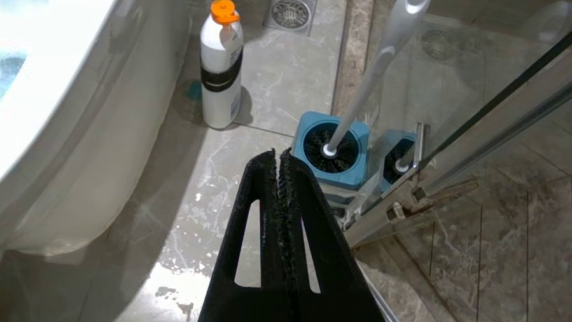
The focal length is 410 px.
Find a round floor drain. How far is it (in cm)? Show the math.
Position in the image: (290, 11)
Edge pixels: (272, 14), (309, 14)
Span in the image = 309 − 272 = 37 px
Real span ≈ 7.7 cm
Depth = focal length × real span ÷ span in the image = 410 × 7.7 ÷ 37 = 85.3 cm
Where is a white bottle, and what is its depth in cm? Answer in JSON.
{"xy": [223, 34], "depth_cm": 51.4}
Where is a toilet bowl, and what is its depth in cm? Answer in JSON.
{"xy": [4, 56], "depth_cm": 53.0}
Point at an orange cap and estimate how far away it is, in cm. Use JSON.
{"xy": [223, 8], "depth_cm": 49.2}
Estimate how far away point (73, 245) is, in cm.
62.4
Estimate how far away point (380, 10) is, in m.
0.772
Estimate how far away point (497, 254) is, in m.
0.647
